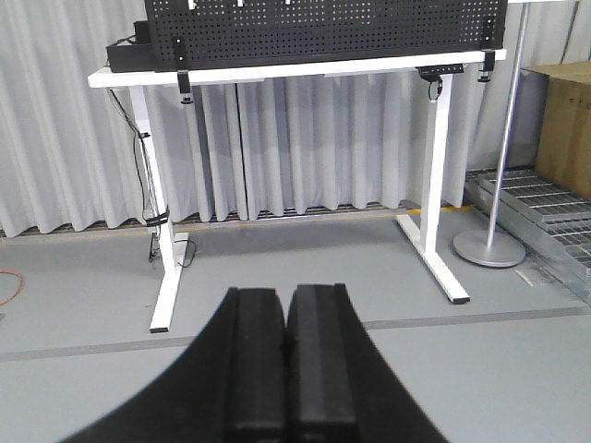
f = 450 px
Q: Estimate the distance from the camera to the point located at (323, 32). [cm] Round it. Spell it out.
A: one hundred twenty-six centimetres
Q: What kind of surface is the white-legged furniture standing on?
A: A smooth grey floor.
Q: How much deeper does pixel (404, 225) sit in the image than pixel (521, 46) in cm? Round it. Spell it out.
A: fifty-six centimetres
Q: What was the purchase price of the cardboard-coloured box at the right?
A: The photo cannot show its price.
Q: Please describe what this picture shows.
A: The picture shows a white table with a black perforated panel along it, standing on a grey floor in front of pale, vertically pleated curtains, with a dark gripper visible at the bottom and a brown box at the right.
